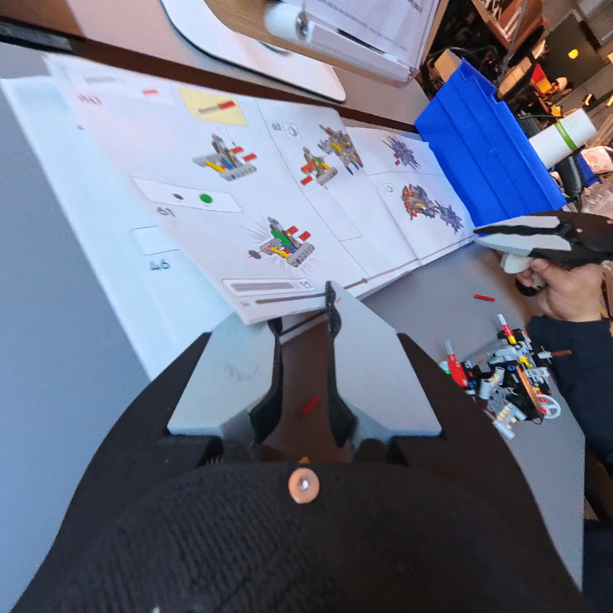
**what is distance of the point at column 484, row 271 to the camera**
41.9 centimetres.

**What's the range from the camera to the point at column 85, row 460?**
10.3 centimetres.

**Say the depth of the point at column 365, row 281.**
22.7 centimetres.

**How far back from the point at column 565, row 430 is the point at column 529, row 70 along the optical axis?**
206.6 centimetres.

